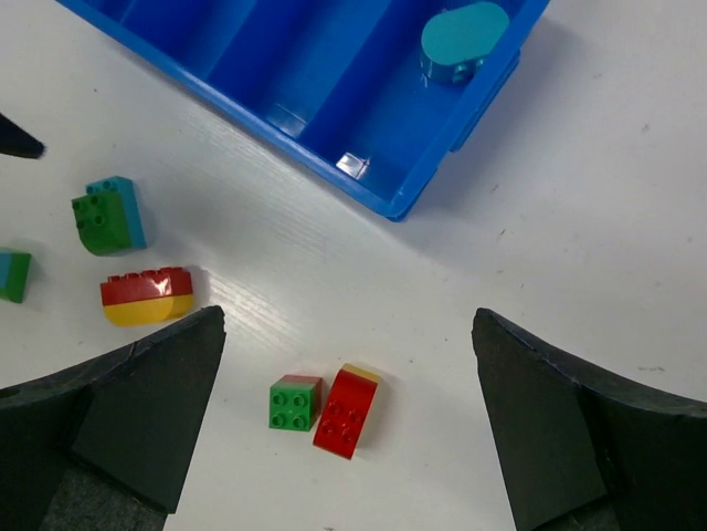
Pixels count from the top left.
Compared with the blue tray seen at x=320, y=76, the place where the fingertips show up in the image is lower.
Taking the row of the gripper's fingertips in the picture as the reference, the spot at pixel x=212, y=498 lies below it.
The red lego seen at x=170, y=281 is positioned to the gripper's left.
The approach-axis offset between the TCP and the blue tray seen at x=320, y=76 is 10 inches.
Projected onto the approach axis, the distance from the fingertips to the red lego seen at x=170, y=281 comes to 5 inches.
